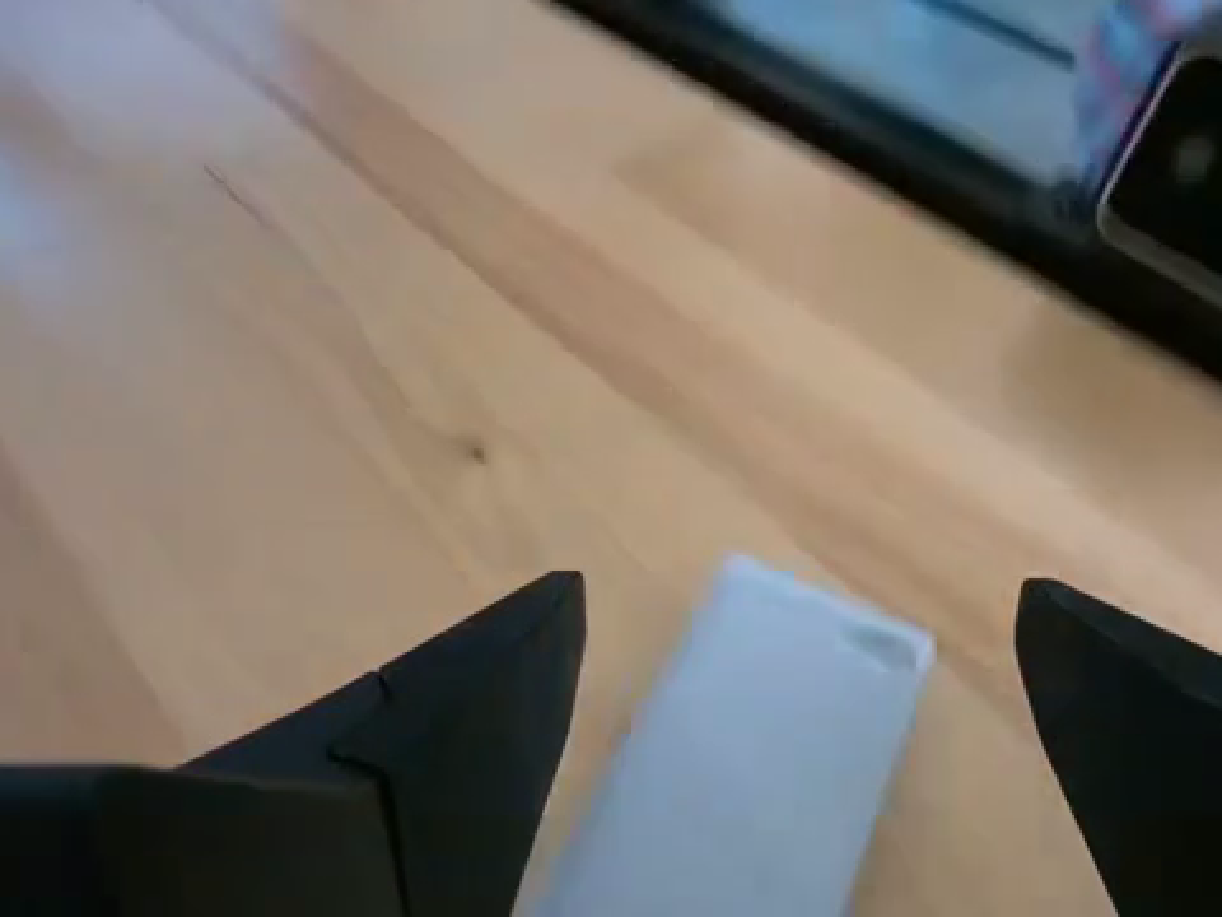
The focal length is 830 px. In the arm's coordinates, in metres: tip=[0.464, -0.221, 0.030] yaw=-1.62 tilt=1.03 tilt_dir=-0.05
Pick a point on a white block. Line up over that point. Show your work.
White block: pixel (739, 750)
Spot straight below the gripper: (790, 651)
Error right in the image: about -0.007 m
Error up in the image: about -0.014 m
Image right, in the arm's axes = (cos(yaw), sin(yaw)) = (cos(-1.62), sin(-1.62)) = (-0.049, -0.999)
Image up, in the arm's axes = (-sin(yaw), cos(yaw)) = (0.999, -0.049)
Move = error right * image right + error up * image up = -0.007 * (-0.049, -0.999) + (-0.014) * (0.999, -0.049) = (-0.014, 0.008) m
New position = tip + move = (0.464, -0.221) + (-0.014, 0.008) = (0.450, -0.213) m
Length of the move = sqrt((-0.014)^2 + 0.008^2) = 0.016 m
Lined up already (within 0.02 m)? 0.016 < 0.02, so yes
